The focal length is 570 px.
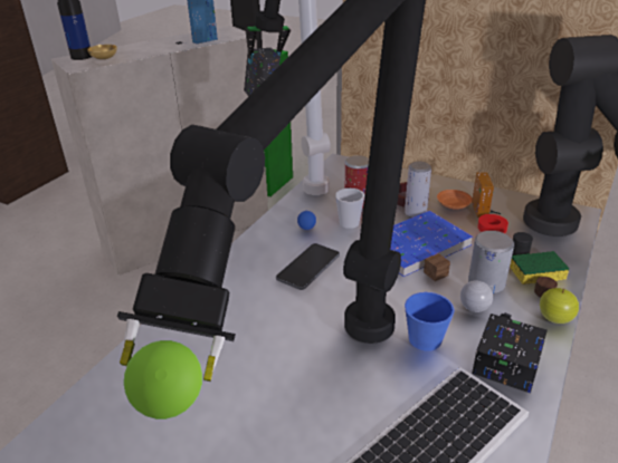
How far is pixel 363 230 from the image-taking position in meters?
0.96

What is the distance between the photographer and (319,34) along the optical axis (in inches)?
27.68

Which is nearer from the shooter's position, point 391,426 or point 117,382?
point 391,426

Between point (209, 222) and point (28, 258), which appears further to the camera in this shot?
point (28, 258)

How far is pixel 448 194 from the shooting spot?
1.48 metres

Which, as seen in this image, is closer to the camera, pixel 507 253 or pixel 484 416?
pixel 484 416

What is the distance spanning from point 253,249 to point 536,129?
800mm

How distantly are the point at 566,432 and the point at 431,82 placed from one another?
42.51 inches

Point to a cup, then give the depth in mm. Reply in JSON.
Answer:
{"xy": [427, 312], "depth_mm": 1064}

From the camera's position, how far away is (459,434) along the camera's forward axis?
866mm

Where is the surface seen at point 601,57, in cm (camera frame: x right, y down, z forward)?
(57.8, -34.4, 113.5)

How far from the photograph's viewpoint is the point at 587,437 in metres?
1.65

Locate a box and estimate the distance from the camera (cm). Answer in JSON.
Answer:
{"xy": [510, 353], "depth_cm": 94.7}

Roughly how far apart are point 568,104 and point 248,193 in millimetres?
855

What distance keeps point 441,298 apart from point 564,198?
467 millimetres

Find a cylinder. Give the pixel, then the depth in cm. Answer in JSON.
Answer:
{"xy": [544, 285], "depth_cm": 113.6}

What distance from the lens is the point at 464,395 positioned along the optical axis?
0.93m

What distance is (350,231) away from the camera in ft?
4.47

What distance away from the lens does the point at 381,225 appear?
94.4cm

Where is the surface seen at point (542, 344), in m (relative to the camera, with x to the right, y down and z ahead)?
(0.391, 0.189, 0.963)
